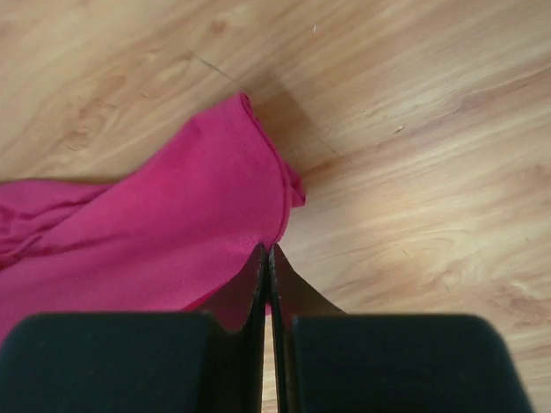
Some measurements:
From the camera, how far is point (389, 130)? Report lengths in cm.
21.3 cm or so.
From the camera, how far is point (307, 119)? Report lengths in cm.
22.2 cm or so.
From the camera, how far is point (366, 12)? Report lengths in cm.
19.3 cm or so.
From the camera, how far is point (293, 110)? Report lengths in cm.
22.2 cm or so.
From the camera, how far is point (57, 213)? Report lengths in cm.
29.0 cm or so.
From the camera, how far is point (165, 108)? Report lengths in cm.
24.2 cm or so.
